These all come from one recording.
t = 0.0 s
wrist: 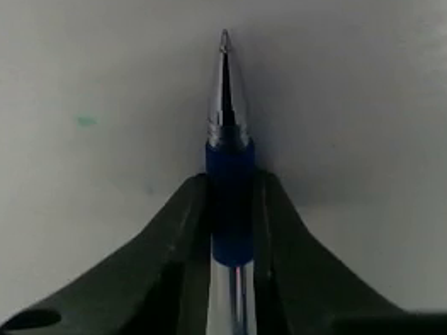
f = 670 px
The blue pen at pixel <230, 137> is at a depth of 136mm.
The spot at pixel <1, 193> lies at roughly 166mm from the camera.
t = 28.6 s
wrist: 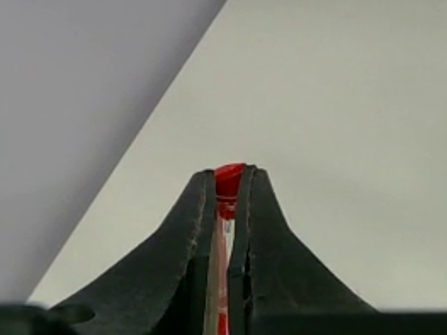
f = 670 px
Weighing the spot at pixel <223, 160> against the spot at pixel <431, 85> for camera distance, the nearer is the spot at pixel <431, 85>.
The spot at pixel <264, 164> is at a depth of 560mm.
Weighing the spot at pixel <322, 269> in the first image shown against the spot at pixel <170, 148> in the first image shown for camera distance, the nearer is the spot at pixel <322, 269> in the first image shown.
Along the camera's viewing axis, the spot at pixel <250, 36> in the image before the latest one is 131mm out.
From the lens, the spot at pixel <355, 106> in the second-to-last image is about 136mm away.
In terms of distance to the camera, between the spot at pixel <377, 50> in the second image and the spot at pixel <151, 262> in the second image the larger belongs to the spot at pixel <377, 50> in the second image.
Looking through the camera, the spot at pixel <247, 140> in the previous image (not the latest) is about 139mm away.
